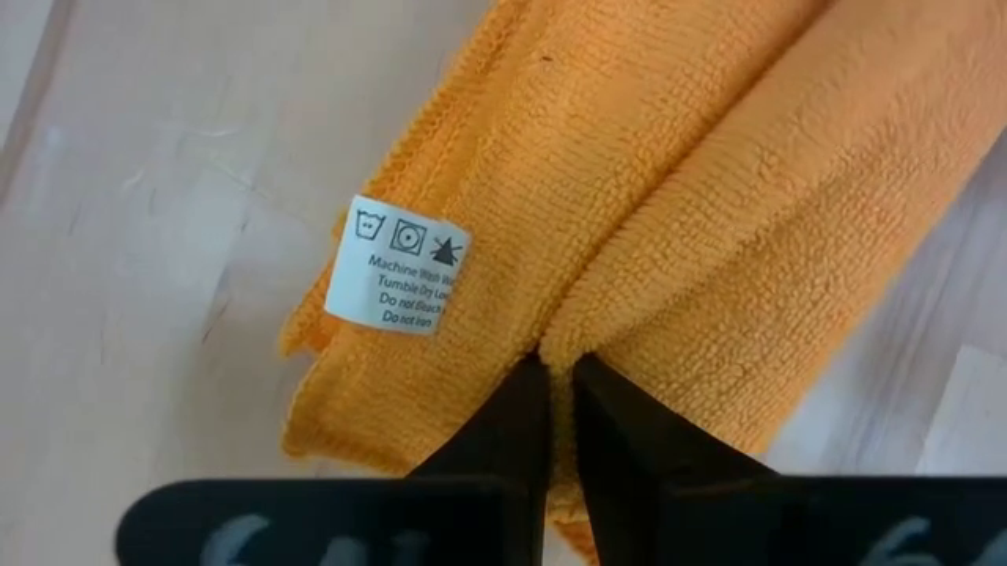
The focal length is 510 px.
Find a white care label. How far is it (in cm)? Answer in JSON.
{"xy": [400, 257], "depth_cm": 10.0}
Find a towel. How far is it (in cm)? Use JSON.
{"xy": [697, 158], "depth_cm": 10.2}
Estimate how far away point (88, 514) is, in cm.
10.4
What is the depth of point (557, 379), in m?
0.100
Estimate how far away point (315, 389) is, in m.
0.105
